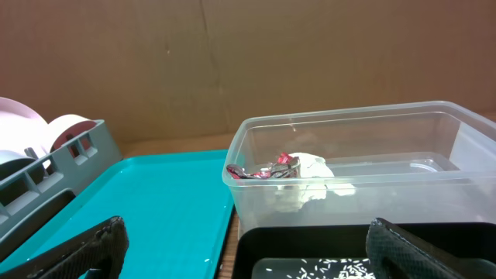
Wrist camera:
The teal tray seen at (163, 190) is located 39.7 centimeters from the end effector's fingertips.
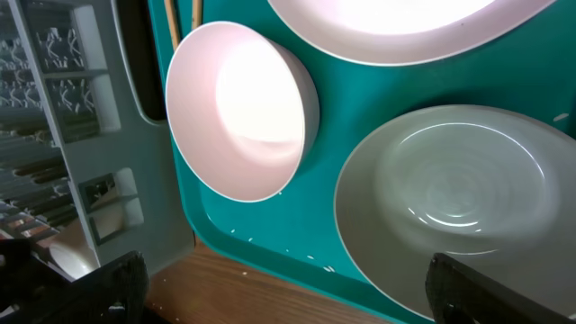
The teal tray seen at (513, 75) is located 15.0 centimeters from the end effector's fingertips.
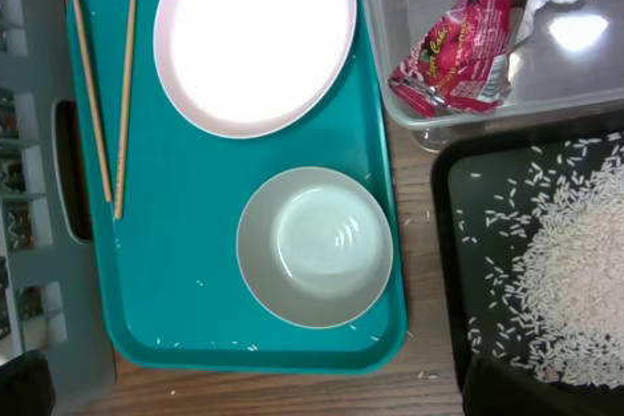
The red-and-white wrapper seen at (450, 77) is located 20.9 centimeters from the end effector's fingertips.
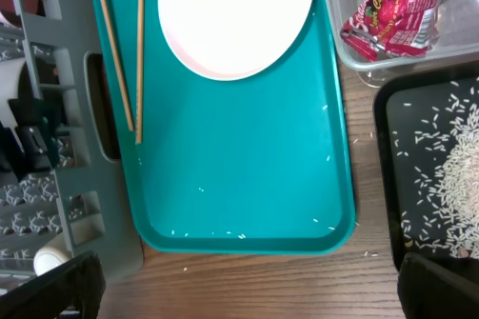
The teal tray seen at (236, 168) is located 28.0 centimeters from the end effector's fingertips.
